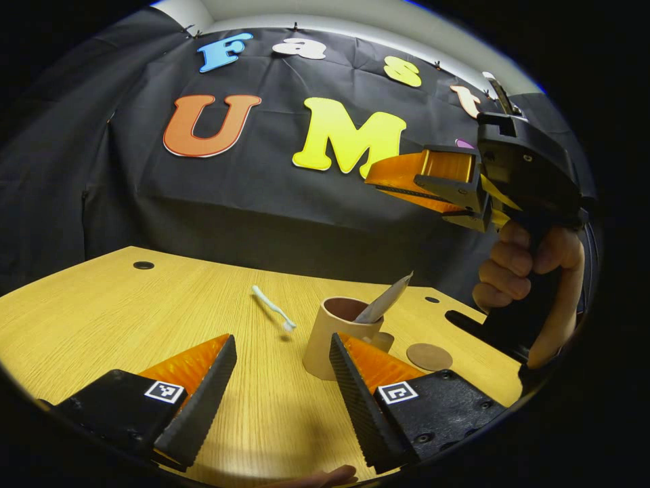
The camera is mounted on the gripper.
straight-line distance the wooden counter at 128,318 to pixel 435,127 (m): 1.00
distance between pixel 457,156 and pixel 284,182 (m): 0.49
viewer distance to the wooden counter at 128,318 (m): 0.18
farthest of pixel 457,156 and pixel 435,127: pixel 435,127
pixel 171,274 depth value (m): 0.37
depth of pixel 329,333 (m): 0.19
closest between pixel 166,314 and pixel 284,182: pixel 166,314
